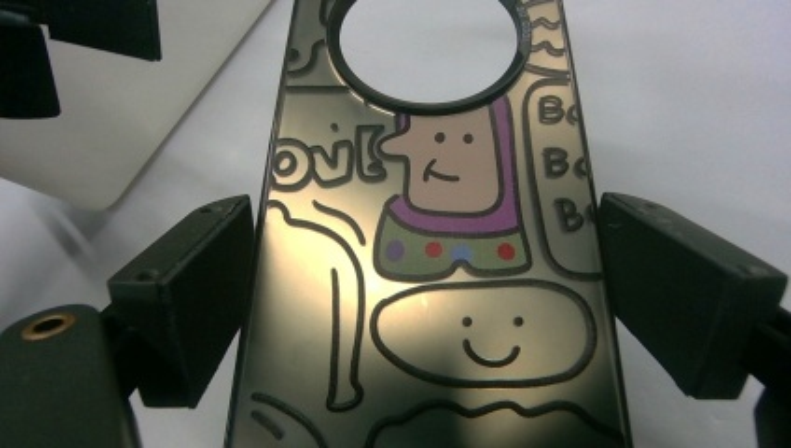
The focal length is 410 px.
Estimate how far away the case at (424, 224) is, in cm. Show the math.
Actual size: about 6.6 cm
Opposite edges: (262, 224), (594, 224)
Size in the image = 594 - 262 = 332 px
Depth = focal length * actual size / size in the image = 410 * 6.6 / 332 = 8.2 cm
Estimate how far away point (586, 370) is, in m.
0.068
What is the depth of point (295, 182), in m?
0.084
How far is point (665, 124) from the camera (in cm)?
14.6
